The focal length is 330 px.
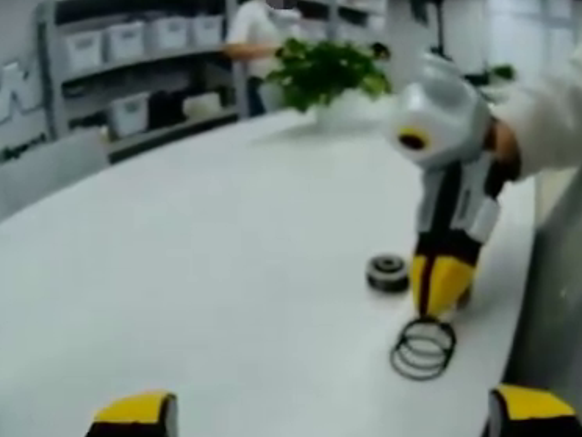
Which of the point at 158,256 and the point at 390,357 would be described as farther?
the point at 158,256

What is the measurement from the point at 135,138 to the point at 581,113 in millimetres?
2336

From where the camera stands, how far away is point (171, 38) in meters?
1.974

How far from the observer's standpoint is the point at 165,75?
8.470ft

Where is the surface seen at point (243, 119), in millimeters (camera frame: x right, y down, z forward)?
(-392, -792, 2577)

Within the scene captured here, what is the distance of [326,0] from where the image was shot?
10.008ft

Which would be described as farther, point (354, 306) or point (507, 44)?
point (507, 44)

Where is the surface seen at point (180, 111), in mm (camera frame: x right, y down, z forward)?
(-826, -790, 2286)

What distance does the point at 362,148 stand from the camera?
0.763 meters

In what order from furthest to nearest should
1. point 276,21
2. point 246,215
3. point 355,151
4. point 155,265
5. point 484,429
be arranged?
point 276,21
point 355,151
point 246,215
point 155,265
point 484,429

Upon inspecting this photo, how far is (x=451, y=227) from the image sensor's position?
22.8 centimetres

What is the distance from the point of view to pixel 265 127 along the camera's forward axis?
1.189 m

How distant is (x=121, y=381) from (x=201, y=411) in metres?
0.083

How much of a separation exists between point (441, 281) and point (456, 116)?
121 millimetres

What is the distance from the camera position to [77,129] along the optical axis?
84.42 inches

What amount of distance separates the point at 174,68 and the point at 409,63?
373.7 centimetres

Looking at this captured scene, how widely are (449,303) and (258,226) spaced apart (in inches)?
11.21

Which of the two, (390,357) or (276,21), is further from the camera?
(276,21)

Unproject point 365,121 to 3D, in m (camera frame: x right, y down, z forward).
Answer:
(0.248, -0.334, 1.081)

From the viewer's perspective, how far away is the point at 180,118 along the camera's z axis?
2.306 metres

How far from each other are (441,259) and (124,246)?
42.7 centimetres

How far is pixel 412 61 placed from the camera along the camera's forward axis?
182.98 inches

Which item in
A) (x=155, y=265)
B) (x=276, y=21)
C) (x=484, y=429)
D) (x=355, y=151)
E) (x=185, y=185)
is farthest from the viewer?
(x=276, y=21)
